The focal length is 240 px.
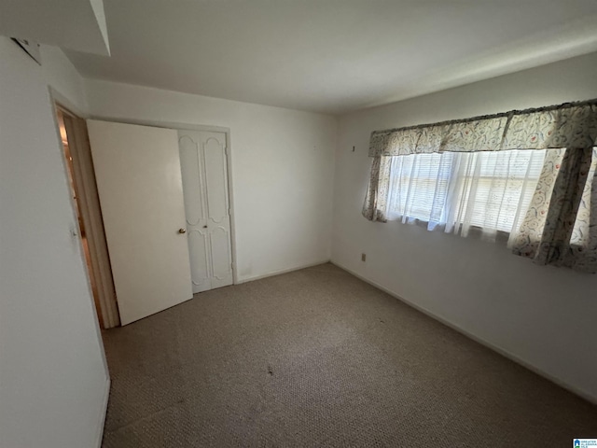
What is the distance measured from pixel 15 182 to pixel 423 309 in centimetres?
318

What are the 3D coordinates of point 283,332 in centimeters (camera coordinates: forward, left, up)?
(227, 15, -103)

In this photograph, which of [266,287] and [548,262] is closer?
[548,262]

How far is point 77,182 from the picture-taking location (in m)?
2.01

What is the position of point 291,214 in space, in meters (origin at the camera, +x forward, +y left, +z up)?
(3.45, 0.10, 0.14)

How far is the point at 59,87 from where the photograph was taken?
1.47 meters

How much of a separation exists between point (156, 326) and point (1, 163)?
6.55 ft

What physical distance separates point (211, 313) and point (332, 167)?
2567 mm

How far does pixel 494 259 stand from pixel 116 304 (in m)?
3.49

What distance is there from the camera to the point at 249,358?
1.95m

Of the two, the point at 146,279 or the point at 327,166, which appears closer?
the point at 146,279

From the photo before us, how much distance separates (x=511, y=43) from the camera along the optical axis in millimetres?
1425

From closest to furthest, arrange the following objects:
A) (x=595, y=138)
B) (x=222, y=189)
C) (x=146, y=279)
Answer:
1. (x=595, y=138)
2. (x=146, y=279)
3. (x=222, y=189)

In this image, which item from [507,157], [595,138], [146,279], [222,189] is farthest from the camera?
[222,189]

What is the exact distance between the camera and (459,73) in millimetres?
1861

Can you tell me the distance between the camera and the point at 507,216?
1.90 meters

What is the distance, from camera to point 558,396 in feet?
5.52

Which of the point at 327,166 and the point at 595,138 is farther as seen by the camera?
the point at 327,166

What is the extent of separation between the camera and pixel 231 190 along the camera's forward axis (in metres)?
2.90

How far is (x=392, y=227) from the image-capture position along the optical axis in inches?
113

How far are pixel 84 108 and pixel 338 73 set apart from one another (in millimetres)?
2182

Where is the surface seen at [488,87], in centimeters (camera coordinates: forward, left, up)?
(192, -153, 110)

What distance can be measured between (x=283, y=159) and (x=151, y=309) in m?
2.31
